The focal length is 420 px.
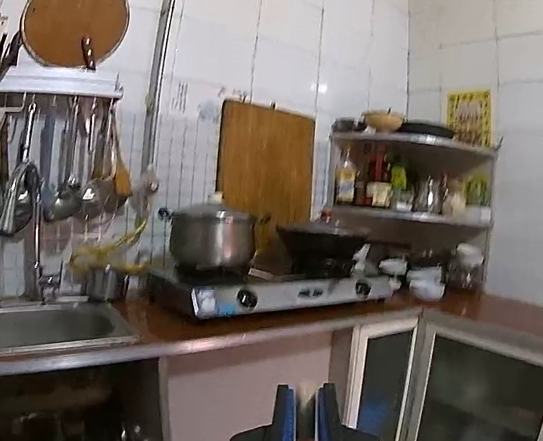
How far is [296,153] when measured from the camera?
173.6 centimetres

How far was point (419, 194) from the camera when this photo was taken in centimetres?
174.2

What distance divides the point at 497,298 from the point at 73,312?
1623 millimetres

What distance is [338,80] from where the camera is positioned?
74.24 inches

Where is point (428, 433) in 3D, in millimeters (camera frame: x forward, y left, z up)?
(1323, -569, -758)

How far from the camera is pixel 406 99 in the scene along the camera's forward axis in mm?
2177

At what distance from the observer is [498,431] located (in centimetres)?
109.9

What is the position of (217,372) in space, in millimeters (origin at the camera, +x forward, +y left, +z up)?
(980, 135, -365)

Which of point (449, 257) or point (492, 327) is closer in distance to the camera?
point (492, 327)

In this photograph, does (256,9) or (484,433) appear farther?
(256,9)

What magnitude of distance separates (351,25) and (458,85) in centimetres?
60.0

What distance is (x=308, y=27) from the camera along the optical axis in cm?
177.2

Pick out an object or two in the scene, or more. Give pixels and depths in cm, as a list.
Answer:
- gas stove (278,290): 110.7 cm
- steel pot (212,235): 113.3 cm
- corner shelf (415,180): 185.8 cm
- sink (27,331): 85.9 cm

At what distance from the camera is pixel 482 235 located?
1.767 meters

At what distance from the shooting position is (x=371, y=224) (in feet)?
6.317

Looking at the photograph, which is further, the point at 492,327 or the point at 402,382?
the point at 402,382

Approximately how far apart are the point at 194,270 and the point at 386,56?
5.168 feet

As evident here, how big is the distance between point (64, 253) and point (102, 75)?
1.907 ft
